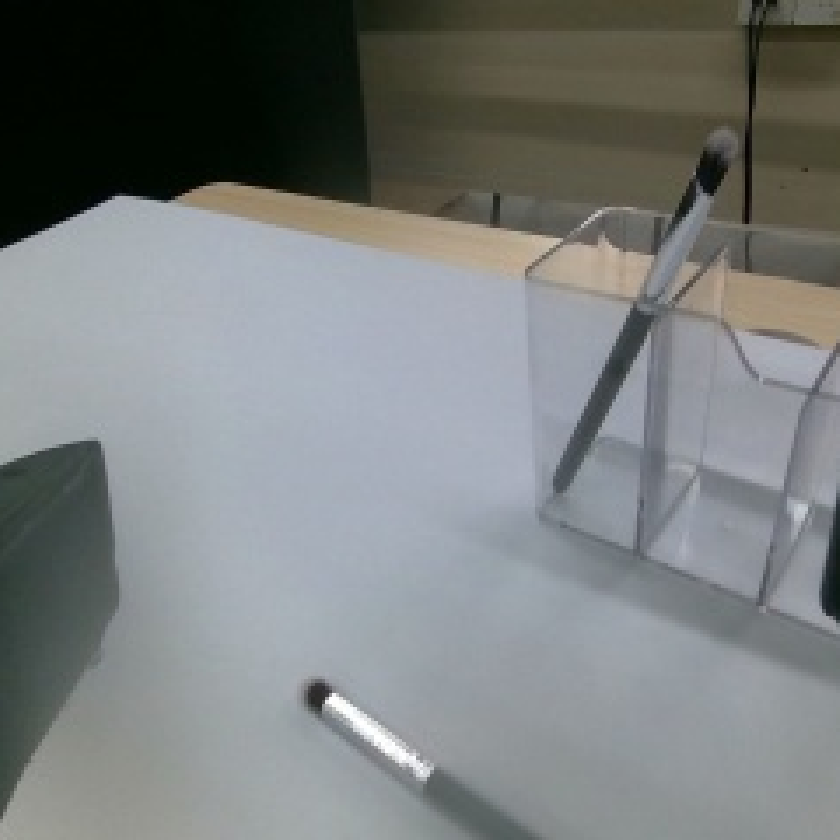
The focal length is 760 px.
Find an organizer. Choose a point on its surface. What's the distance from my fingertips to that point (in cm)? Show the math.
Where the fingertips would meet: at (461, 462), depth ≈ 11.2 cm
Organizer: at (694, 491), depth ≈ 23.2 cm
Ahead = object depth - fingertip depth = 23.2 - 11.2 = 12.0 cm
Right of the fingertips ≈ 8.1 cm
Down from the fingertips ≈ 1.6 cm
Distance = √(ahead² + right² + down²) = √(12.0² + 8.1² + 1.6²) = 14.6 cm
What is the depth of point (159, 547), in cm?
30.2
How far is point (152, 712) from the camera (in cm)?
24.0
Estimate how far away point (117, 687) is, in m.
0.250
